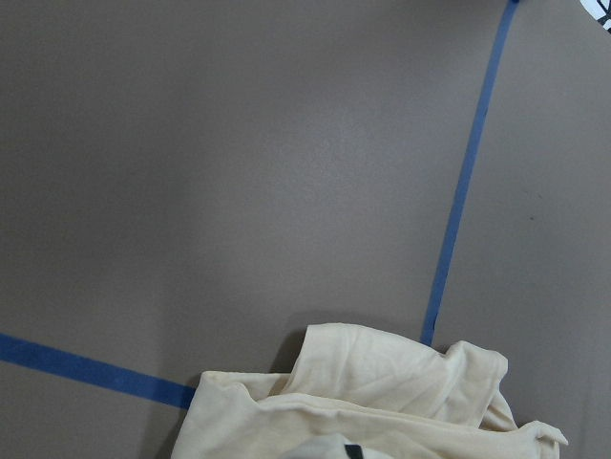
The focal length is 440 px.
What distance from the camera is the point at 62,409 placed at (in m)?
0.186

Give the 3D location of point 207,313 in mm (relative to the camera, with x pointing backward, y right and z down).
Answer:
(-218, -48, 40)

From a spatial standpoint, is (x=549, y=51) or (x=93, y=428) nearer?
(x=93, y=428)

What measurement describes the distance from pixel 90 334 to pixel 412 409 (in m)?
0.176

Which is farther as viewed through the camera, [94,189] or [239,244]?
[239,244]

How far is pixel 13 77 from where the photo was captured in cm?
18.9

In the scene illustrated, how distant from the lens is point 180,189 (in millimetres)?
218

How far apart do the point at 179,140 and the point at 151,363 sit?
4.23 inches

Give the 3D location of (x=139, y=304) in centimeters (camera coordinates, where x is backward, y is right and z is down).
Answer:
(-20.4, -7.6, 3.3)

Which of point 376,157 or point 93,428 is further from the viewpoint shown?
point 376,157

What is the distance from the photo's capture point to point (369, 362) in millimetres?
244

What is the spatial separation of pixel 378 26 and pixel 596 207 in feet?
0.815

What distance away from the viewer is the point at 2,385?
177 millimetres

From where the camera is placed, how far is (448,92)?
308 mm

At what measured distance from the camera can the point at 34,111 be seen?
19.2 centimetres

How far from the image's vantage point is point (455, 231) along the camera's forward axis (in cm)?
30.0

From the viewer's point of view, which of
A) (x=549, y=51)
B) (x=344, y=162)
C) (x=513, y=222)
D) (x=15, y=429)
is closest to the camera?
(x=15, y=429)

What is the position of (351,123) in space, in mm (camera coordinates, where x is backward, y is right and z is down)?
(-268, 28, -65)

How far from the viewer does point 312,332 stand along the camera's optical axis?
0.763ft

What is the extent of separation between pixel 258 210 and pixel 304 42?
10.4 centimetres

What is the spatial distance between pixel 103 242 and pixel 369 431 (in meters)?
0.169

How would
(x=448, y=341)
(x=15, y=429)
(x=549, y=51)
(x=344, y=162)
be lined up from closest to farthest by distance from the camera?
(x=15, y=429) → (x=344, y=162) → (x=448, y=341) → (x=549, y=51)

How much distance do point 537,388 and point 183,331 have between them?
0.864 ft
